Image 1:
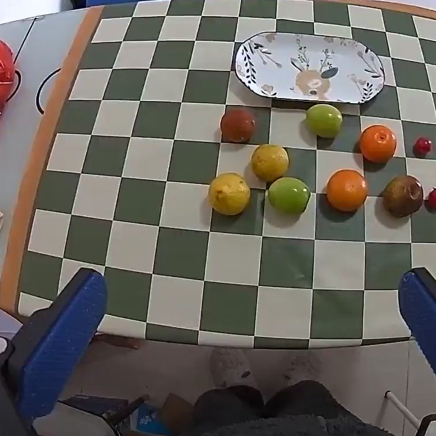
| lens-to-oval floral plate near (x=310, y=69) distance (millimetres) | 644 |
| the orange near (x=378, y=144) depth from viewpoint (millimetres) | 544 |
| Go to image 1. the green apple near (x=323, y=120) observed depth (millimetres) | 560 |
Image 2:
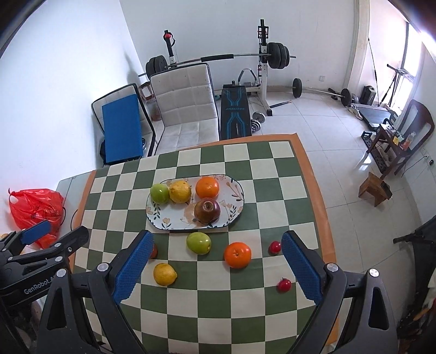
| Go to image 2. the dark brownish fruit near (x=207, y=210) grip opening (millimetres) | 64 |
